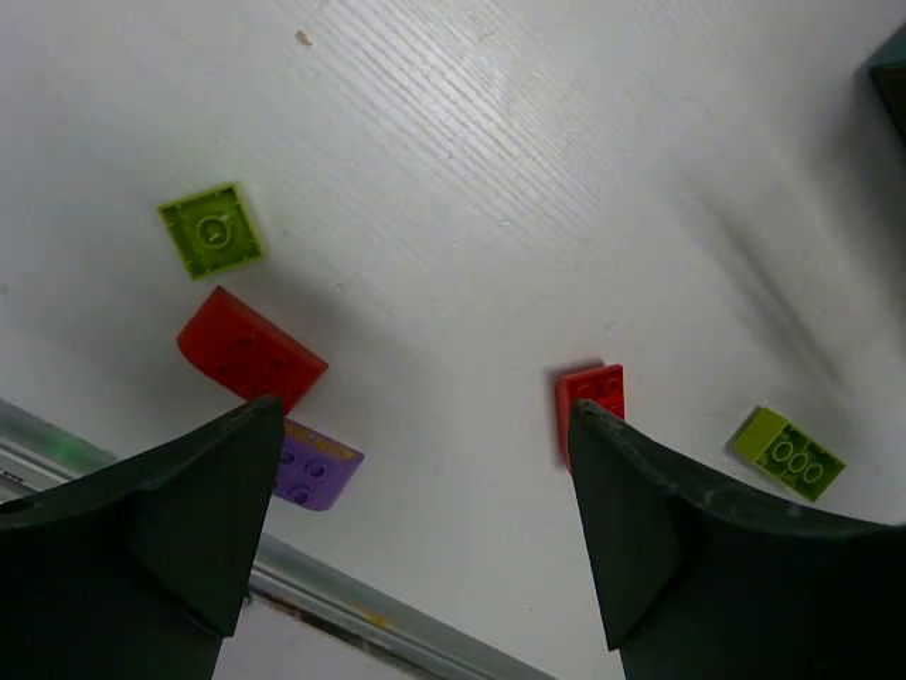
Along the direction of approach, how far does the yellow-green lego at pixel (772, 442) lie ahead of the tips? Still 3.1 in.
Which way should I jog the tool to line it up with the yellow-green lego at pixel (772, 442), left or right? Right, no doubt.
